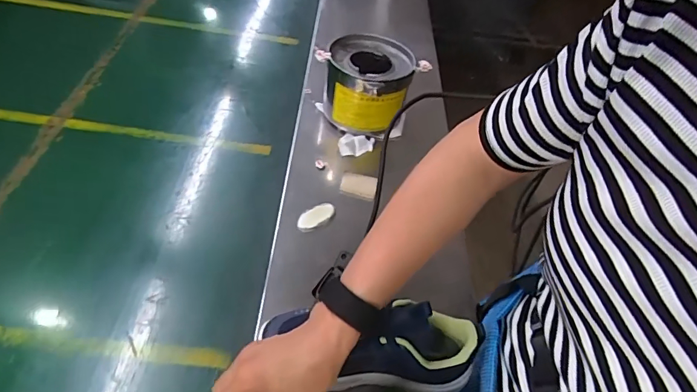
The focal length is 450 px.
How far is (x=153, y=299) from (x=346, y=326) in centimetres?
30.1

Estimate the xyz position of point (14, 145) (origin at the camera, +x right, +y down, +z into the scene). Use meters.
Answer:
(-0.529, -0.080, 0.711)

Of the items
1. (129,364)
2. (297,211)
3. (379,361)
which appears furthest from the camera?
(297,211)

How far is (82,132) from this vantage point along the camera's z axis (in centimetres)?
69.6

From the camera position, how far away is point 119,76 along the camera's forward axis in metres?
0.780

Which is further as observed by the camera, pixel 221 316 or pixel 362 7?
pixel 362 7

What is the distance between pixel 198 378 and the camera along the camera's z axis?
19.20 inches

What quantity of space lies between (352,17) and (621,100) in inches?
47.22

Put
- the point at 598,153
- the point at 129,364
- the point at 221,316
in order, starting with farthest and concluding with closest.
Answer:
the point at 221,316, the point at 129,364, the point at 598,153

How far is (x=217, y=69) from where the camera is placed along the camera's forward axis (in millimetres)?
855

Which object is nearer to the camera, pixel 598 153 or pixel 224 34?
pixel 598 153

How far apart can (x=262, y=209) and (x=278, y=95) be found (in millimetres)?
261

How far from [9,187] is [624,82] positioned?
29.01 inches

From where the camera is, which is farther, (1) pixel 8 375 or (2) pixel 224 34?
(2) pixel 224 34

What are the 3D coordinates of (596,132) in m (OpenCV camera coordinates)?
(0.144, -0.037, 0.261)

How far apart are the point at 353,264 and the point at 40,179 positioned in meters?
0.527

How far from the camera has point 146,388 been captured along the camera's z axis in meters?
0.471

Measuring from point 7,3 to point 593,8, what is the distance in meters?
1.757

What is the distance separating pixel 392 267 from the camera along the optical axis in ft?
1.170

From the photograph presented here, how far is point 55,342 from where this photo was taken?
1.656ft

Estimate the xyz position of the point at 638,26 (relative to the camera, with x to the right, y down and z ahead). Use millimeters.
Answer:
(150, -88, 232)

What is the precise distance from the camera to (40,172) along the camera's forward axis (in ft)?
2.115

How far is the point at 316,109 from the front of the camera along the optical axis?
76.9cm
